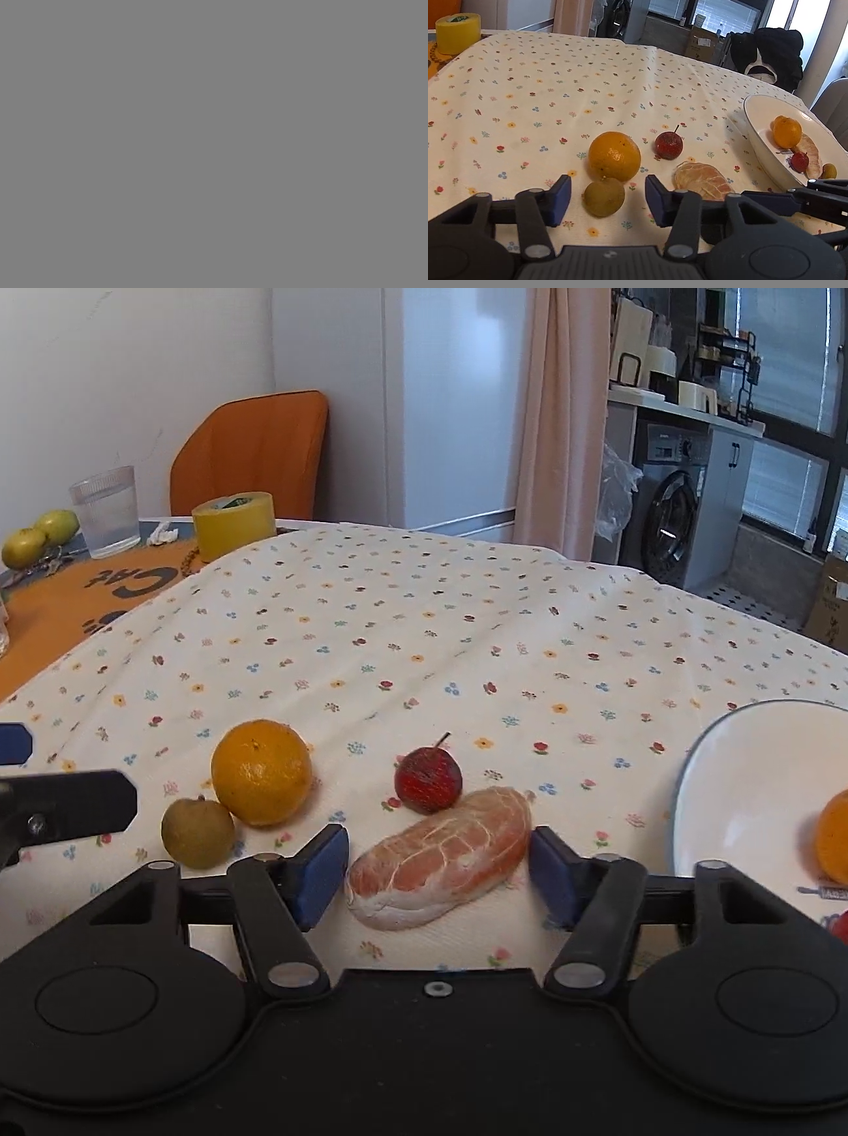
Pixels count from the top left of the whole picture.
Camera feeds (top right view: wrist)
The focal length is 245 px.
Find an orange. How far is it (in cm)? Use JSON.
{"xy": [614, 155], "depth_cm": 17.1}
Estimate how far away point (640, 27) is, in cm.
255.3
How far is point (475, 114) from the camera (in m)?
0.20
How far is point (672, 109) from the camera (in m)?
0.29
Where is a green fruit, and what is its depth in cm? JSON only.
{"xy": [604, 198], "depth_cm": 15.2}
